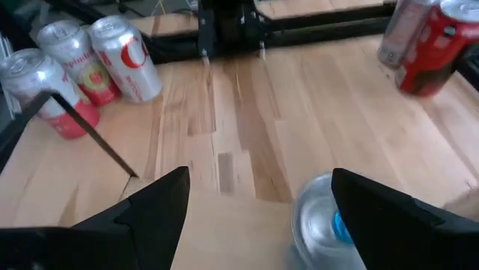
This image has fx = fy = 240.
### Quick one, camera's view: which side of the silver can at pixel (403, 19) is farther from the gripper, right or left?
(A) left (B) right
(B) right

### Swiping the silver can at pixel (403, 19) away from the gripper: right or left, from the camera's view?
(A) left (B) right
(B) right

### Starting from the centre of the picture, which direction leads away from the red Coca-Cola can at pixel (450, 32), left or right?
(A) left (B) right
(A) left

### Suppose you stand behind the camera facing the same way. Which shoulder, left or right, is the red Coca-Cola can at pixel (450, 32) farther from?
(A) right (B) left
(B) left

